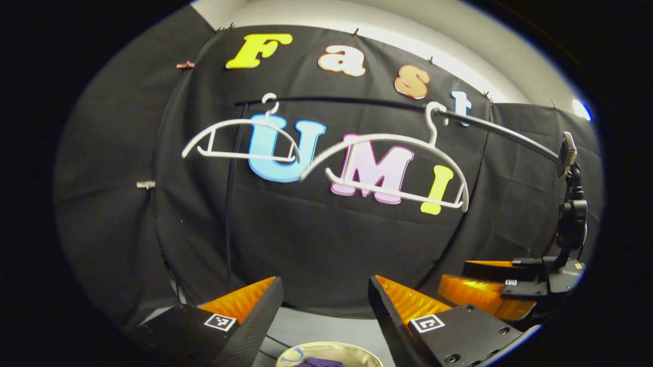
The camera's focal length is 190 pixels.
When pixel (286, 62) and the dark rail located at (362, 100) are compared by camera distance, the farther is pixel (286, 62).
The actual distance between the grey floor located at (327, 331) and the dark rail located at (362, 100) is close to 1.331 m.
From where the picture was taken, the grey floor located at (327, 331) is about 0.804 m away.
